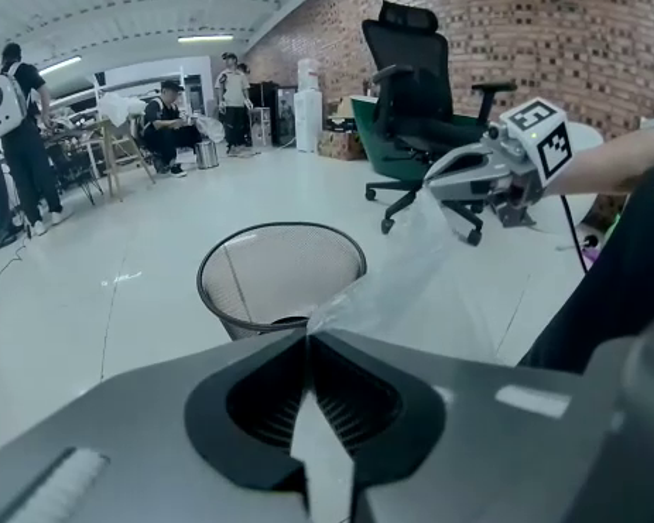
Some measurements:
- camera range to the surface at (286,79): 10 feet
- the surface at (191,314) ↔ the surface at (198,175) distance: 6 feet
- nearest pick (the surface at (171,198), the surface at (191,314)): The surface at (191,314)
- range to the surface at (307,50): 8 feet
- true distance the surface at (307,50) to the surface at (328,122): 6 feet
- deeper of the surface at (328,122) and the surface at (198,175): The surface at (328,122)
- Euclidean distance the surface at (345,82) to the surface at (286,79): 6 feet
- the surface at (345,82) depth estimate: 7 feet
